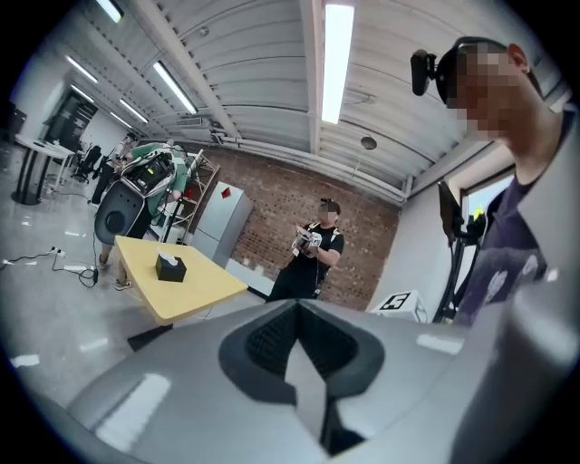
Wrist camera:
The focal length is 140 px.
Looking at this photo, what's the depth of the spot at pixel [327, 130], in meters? 1.82m
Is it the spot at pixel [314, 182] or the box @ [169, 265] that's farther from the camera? The spot at pixel [314, 182]
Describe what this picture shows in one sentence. A fisheye view from a gripper shows a bright workshop-like room with a yellow table, a man in black standing near a brick wall, and another person with a head-mounted device close by on the right.
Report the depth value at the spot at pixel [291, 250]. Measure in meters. 2.36m
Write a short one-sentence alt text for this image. Wide-angle gripper view of people and equipment in an indoor workspace.
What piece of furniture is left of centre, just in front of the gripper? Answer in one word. Table
